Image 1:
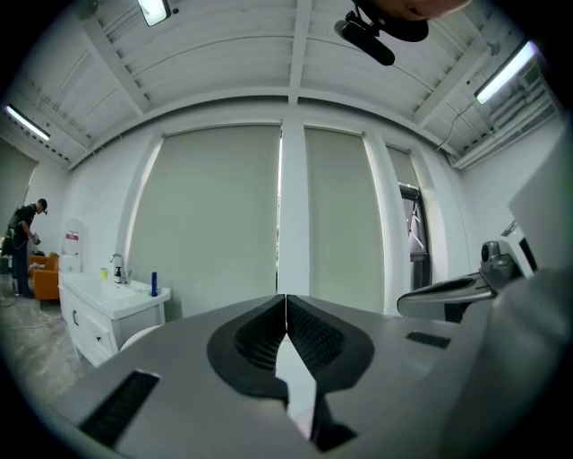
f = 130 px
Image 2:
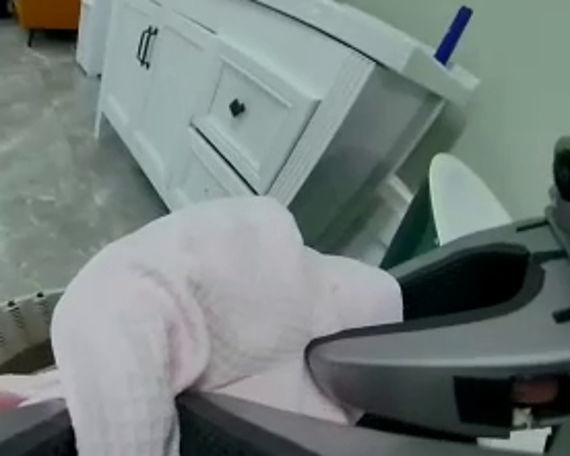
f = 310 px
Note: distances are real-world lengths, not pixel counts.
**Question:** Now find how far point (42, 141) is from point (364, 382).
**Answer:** 1415 mm

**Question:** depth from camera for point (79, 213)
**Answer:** 870 mm

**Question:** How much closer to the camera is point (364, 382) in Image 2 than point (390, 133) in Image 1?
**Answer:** 1130 mm

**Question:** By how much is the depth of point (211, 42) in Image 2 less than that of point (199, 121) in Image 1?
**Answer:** 519 mm

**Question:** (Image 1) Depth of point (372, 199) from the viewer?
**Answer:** 1220 mm

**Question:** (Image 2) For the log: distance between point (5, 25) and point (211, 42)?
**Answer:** 2809 mm

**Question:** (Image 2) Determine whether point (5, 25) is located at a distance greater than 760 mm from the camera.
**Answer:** Yep

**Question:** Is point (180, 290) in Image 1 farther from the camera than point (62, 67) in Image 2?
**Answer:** Nope

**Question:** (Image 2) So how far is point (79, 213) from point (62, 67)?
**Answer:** 1408 mm

